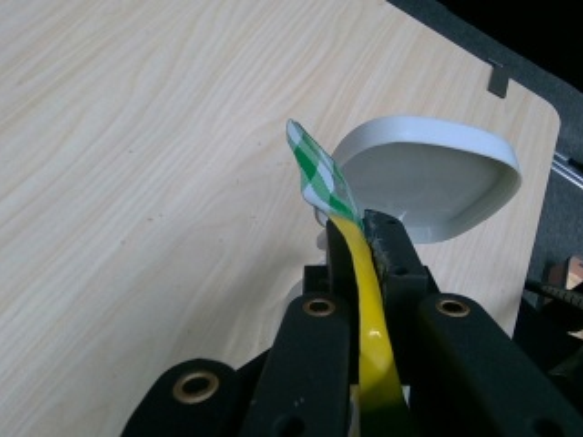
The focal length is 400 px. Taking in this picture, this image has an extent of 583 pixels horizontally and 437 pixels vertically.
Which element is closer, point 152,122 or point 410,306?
point 410,306

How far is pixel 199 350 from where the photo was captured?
25.7 cm

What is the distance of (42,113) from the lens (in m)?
0.300

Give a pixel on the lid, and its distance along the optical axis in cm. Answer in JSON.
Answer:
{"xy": [436, 172], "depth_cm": 15.2}

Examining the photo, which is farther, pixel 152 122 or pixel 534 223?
pixel 534 223

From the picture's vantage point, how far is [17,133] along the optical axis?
0.952 ft

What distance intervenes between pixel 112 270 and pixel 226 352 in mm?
91

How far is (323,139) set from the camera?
1.114 feet

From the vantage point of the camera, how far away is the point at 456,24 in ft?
4.309

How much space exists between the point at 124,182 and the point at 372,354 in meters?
0.262

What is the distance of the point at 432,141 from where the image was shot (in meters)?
0.128

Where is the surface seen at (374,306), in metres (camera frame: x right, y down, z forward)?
(0.016, 0.017, 0.076)

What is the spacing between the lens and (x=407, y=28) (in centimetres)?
41.7

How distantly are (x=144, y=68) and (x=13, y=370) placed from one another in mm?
232

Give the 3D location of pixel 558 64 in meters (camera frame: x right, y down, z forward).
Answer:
(0.802, -0.464, 1.114)

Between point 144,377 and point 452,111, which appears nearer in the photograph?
point 144,377

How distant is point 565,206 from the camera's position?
3.829 feet

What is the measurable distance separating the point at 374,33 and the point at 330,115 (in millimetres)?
123

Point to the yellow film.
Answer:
(368, 308)
